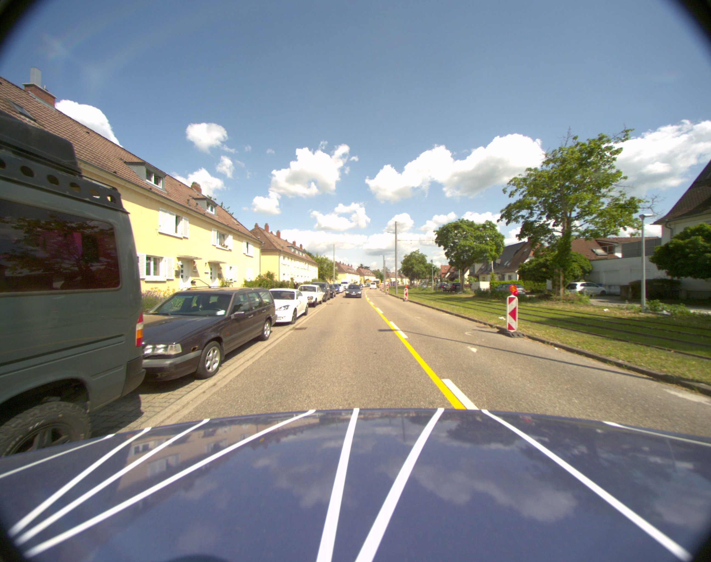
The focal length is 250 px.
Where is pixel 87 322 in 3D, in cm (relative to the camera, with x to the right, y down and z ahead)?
(-225, 32, 209)

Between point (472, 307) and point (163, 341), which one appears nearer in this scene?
point (163, 341)

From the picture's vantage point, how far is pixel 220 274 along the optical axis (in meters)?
21.1

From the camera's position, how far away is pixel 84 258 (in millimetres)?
2375

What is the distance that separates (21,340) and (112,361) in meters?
0.71

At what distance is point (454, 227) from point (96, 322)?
3597 cm

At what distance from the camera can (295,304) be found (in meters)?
9.99

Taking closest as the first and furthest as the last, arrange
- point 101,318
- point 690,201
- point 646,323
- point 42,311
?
point 42,311
point 101,318
point 646,323
point 690,201

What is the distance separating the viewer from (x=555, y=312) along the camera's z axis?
16.6 m

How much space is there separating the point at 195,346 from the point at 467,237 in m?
35.3

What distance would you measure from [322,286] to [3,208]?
20484mm

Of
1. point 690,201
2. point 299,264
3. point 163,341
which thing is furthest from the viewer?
point 299,264

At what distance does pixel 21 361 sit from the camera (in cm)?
167

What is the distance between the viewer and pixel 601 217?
640 inches

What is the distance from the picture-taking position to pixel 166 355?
345cm

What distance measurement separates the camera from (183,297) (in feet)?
18.2

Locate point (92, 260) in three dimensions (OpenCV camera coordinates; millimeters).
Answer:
(-2347, -206, 2215)

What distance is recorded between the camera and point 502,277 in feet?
164

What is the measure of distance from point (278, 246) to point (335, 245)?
2210 cm

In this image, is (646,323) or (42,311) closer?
(42,311)

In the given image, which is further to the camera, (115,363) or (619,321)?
(619,321)

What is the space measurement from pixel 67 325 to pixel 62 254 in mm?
570

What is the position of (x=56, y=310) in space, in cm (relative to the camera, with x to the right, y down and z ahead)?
(-232, 21, 193)
